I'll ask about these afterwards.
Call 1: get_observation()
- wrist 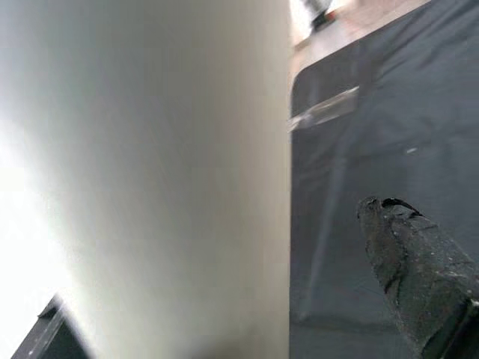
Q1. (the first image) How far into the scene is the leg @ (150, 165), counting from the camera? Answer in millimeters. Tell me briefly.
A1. 38 mm.

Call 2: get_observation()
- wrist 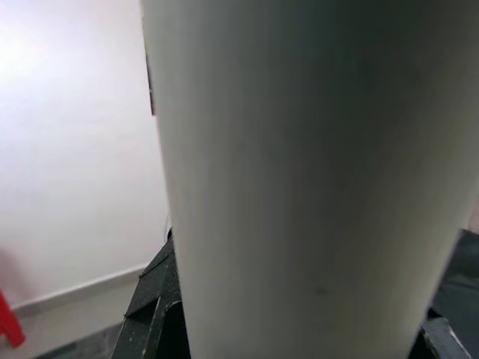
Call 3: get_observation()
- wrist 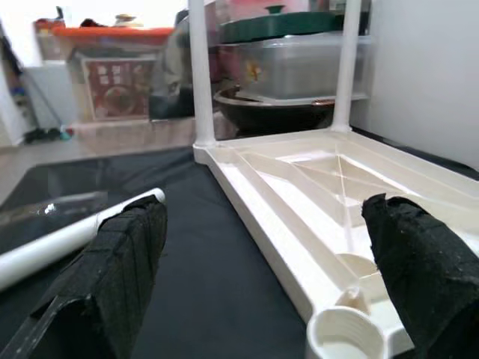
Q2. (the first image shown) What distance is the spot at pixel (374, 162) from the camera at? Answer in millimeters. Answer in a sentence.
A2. I'd estimate 318 mm.

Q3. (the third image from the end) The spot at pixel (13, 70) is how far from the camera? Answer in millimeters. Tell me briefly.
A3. Looks like 47 mm.

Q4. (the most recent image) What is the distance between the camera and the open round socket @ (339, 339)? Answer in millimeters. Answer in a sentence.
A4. It's 234 mm away.

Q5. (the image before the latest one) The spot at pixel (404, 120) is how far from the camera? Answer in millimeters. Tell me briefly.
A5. Somewhere near 40 mm.

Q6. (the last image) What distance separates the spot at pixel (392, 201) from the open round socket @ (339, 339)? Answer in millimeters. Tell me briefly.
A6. 186 mm

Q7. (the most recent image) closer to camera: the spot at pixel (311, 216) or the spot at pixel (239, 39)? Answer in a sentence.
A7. The spot at pixel (311, 216) is in front.

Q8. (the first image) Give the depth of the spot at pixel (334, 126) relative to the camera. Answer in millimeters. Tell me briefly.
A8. 412 mm.

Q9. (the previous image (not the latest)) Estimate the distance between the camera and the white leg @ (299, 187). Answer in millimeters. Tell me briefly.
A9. Around 44 mm.

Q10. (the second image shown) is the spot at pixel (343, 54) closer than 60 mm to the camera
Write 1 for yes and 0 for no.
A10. 1

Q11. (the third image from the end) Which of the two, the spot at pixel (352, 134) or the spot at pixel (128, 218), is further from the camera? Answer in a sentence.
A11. The spot at pixel (352, 134) lies farther out.

